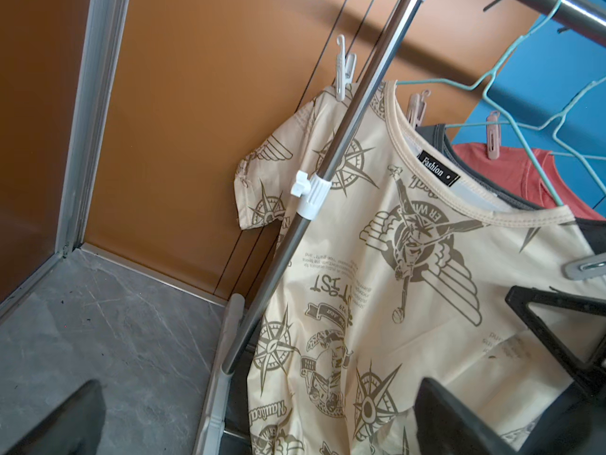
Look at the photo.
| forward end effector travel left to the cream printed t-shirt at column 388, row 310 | 25.6 centimetres. |
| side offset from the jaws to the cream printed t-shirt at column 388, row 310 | Right by 16.4 centimetres. |
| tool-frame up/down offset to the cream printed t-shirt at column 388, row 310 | Down by 20.4 centimetres. |
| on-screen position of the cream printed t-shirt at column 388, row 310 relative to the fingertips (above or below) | Above. |
